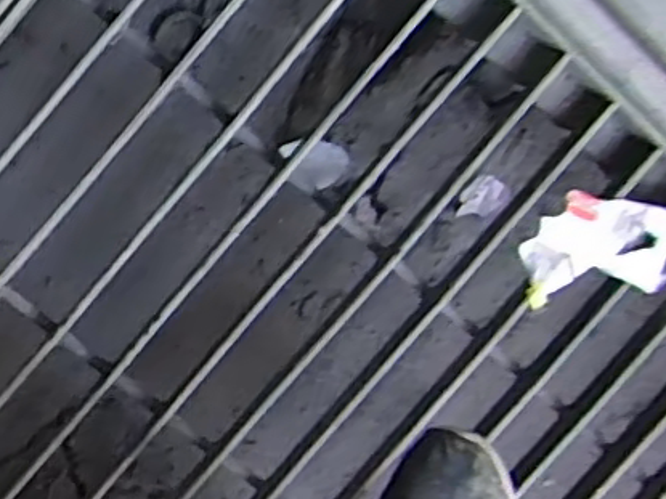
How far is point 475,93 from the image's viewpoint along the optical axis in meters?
0.693

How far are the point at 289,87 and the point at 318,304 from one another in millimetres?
183

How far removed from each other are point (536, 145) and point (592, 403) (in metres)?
0.214

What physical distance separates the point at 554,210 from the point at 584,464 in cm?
21.5

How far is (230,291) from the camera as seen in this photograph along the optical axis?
76.8cm

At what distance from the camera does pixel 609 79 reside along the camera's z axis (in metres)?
0.626

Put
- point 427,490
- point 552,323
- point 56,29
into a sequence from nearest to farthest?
point 427,490
point 552,323
point 56,29

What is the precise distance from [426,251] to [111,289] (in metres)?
0.272

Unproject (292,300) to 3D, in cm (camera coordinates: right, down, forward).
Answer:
(-3.5, 4.4, 79.1)

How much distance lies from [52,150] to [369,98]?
0.885ft

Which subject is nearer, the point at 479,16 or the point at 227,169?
the point at 479,16

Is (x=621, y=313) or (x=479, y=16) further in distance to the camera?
(x=621, y=313)

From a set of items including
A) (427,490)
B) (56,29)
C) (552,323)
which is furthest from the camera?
(56,29)

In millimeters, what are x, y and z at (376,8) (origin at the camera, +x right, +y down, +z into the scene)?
(34, -193, 755)

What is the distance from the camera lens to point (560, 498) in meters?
0.686

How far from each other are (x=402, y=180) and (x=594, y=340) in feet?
0.647

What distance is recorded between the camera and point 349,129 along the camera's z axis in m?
0.753

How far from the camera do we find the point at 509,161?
2.490ft

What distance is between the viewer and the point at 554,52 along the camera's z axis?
0.617 m

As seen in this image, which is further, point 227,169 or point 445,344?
point 227,169

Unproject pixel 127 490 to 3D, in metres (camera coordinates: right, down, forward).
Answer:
(-0.170, 0.199, 0.741)

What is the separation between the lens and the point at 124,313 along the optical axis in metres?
0.761

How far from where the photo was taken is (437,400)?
0.623 metres
